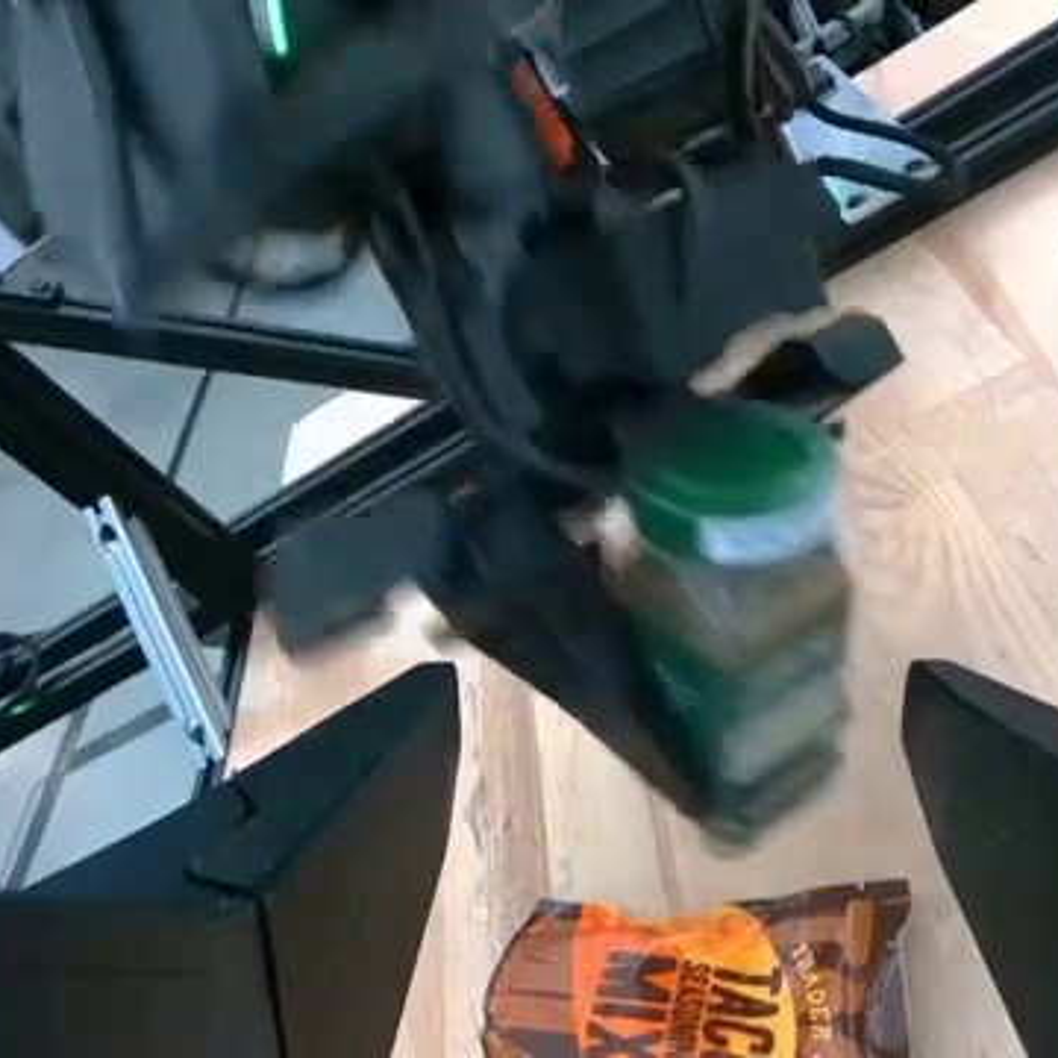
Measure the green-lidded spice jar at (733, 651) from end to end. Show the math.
True size: about 10.6 cm
Endpoints: (733, 401), (733, 839)
Size in pixels = 839 - 401 = 438 px
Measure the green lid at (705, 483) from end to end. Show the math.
True size: about 4.3 cm
Endpoints: (627, 483), (836, 483)
Size in pixels = 836 - 627 = 209 px
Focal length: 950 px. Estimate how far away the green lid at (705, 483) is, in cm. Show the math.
Distance = focal length * true size / size in pixels = 950 * 4.3 / 209 = 19.5 cm
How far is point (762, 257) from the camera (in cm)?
19.1
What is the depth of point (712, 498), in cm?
18.9
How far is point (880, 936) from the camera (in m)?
0.255
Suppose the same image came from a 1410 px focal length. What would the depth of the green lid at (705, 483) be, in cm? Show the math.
Distance = focal length * true size / size in pixels = 1410 * 4.3 / 209 = 29.0 cm
